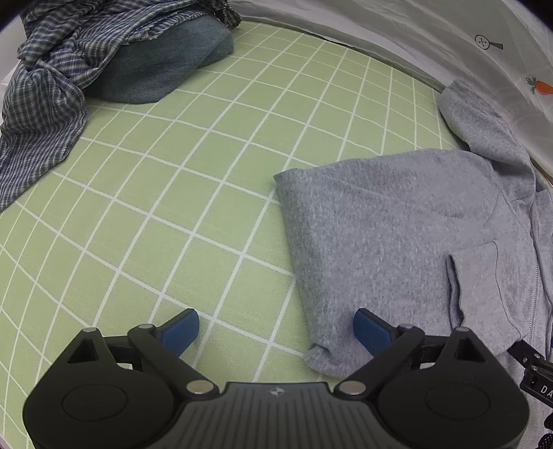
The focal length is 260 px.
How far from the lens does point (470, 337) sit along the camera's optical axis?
7.4 cm

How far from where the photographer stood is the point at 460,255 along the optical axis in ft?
0.58

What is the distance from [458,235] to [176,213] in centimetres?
23.4

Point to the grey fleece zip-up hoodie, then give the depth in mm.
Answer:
(397, 242), 177 mm

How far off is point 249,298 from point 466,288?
0.561 feet

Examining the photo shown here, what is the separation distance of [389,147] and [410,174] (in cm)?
4.6

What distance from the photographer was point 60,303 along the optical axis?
14.0 centimetres

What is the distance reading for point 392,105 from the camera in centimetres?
25.8

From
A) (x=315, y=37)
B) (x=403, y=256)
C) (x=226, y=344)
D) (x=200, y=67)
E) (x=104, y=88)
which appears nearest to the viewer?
(x=226, y=344)

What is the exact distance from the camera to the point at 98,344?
0.07m

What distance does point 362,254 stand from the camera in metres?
0.17

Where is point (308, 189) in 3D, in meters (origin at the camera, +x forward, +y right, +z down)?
(0.174, 0.022, -0.042)

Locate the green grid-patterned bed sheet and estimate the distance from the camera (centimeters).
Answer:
[172, 207], 17.7 centimeters

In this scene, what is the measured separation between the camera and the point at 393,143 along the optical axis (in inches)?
9.07

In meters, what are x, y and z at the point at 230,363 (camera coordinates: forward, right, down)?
(0.147, -0.029, 0.070)

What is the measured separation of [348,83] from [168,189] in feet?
0.81

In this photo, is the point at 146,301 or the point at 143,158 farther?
the point at 143,158

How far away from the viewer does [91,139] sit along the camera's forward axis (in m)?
0.19

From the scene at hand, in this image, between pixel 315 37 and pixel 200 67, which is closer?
pixel 200 67
